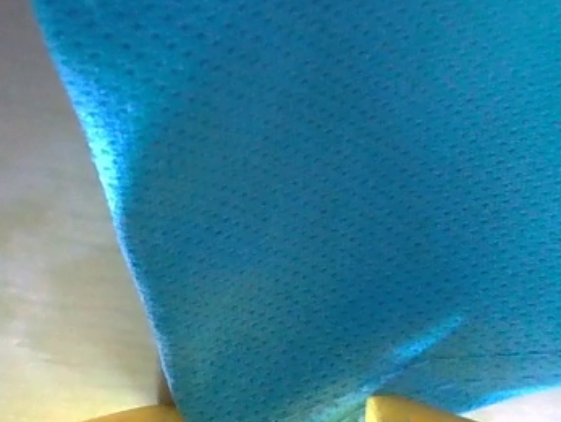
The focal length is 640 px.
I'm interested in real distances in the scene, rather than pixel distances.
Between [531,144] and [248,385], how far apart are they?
47 millimetres

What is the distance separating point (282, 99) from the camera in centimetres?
6.6

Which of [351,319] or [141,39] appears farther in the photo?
[351,319]

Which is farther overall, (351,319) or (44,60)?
(351,319)

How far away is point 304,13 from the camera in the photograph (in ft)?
0.204

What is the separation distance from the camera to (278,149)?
0.226 feet

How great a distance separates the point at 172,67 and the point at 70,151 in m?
0.015

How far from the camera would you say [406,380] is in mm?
90

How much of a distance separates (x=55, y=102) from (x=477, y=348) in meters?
0.064

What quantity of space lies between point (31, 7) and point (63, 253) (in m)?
0.028

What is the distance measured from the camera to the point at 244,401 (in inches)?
3.38

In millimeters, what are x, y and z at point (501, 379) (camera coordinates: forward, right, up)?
(92, 32, -24)

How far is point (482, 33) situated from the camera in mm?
67

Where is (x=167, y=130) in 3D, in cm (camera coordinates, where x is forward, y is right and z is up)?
(6.5, -1.2, 0.8)

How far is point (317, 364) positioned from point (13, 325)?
0.039 meters

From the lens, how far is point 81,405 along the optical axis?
85 millimetres

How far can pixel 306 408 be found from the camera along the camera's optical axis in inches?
3.47

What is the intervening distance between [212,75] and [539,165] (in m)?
0.041

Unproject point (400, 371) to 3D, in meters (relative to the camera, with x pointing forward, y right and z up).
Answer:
(0.088, 0.016, -0.022)

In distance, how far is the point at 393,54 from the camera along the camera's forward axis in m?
0.066
